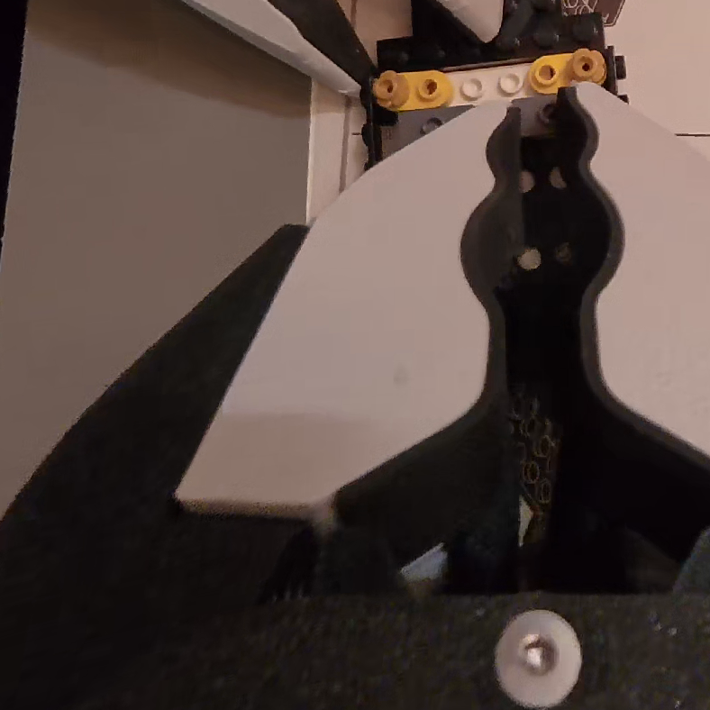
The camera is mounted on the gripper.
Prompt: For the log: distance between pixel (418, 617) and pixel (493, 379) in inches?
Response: 1.0 in.

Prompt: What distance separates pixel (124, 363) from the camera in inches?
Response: 7.4 in.

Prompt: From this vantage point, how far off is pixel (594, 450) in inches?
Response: 2.9 in.

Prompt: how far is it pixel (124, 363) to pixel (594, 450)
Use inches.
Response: 5.4 in.

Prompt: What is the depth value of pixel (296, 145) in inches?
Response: 6.5 in.

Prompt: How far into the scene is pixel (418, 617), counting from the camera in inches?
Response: 2.3 in.

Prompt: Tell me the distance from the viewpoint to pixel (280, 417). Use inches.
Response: 3.1 in.

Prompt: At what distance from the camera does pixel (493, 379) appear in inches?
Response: 3.0 in.

